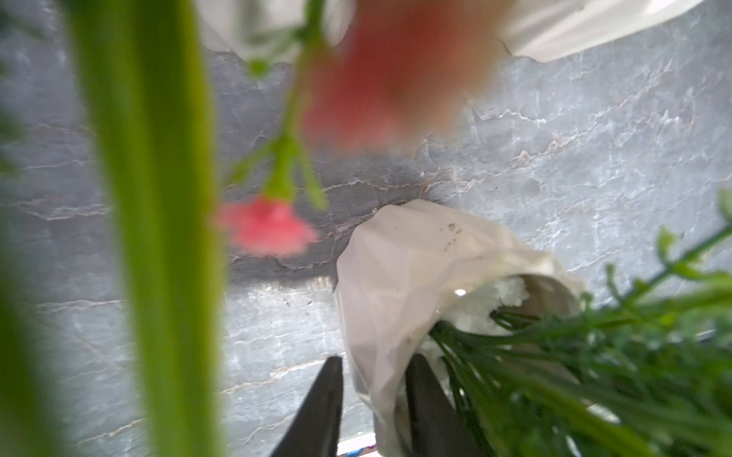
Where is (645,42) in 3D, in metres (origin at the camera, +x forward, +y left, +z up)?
(0.171, -0.184, 0.114)

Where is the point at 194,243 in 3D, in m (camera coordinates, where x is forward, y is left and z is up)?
(0.125, 0.085, -0.008)

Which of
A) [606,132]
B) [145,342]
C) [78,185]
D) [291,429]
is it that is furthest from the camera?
[606,132]

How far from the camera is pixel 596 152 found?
0.180 m

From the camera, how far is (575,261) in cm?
19.7

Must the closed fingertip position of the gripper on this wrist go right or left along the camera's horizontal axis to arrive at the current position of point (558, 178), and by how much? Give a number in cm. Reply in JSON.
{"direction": "right", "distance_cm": 12.9}

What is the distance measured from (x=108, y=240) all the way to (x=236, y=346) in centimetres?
7.6

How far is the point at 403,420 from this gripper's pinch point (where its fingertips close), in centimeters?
1.9

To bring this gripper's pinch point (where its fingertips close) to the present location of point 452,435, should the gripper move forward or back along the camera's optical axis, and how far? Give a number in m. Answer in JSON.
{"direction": "back", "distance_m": 0.036}

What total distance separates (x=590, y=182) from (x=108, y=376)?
0.311 meters

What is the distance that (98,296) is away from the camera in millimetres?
120

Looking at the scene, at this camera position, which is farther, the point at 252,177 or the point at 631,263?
the point at 631,263

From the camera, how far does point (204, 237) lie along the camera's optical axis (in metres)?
0.126

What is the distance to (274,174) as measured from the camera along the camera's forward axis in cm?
12.8

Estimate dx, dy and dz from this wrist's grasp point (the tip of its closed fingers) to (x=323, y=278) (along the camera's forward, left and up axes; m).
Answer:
(0.051, 0.026, 0.022)

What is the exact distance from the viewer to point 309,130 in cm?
12.8

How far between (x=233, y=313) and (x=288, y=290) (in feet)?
0.100

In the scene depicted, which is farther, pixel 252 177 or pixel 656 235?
pixel 656 235

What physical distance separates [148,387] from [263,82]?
15.7 cm

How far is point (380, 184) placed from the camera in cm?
14.3

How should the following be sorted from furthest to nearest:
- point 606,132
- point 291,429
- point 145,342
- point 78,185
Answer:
point 606,132, point 145,342, point 78,185, point 291,429

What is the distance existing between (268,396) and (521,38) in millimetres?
236

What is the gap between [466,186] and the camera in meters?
0.158

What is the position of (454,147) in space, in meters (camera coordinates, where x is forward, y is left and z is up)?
(0.150, -0.050, 0.043)

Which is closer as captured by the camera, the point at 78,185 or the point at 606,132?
the point at 78,185

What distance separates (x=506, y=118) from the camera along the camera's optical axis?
155mm

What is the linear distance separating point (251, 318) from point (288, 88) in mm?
113
